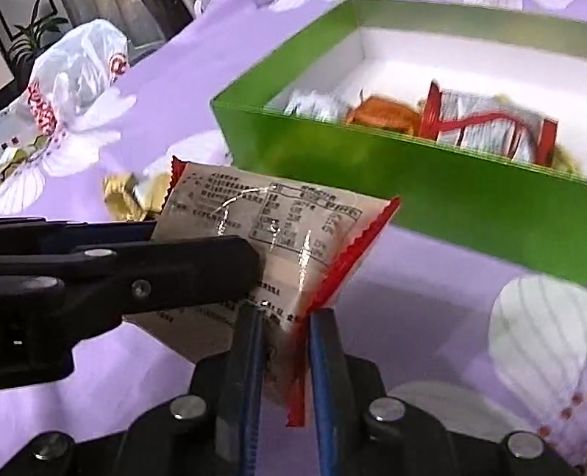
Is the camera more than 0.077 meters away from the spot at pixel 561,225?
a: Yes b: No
a
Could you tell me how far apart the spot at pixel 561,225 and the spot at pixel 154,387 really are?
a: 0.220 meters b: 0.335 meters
a
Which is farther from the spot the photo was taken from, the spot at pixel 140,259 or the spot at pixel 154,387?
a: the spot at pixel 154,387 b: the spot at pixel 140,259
a
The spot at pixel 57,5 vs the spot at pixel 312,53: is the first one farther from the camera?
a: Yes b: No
a
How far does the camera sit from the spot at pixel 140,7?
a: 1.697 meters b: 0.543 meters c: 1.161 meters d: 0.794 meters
a
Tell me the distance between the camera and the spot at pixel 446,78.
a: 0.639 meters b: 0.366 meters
b
